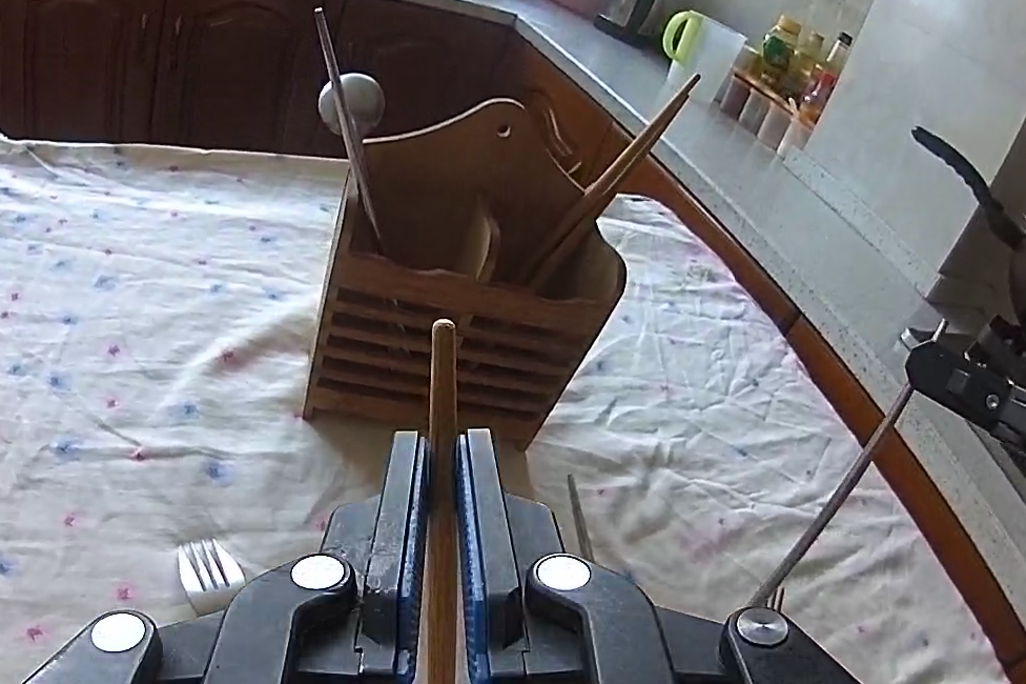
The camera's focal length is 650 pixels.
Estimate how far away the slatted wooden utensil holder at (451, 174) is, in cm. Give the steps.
True span ~ 14.9 cm
Opposite edges: (333, 246), (622, 294)
Span in pixels = sqrt((622 - 333)**2 + (294 - 246)**2) = 293 px
Depth = focal length * true span / span in pixels = 650 * 14.9 / 293 = 33.1 cm
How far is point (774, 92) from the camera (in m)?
1.13
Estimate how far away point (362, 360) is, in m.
0.34
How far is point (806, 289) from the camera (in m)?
0.62
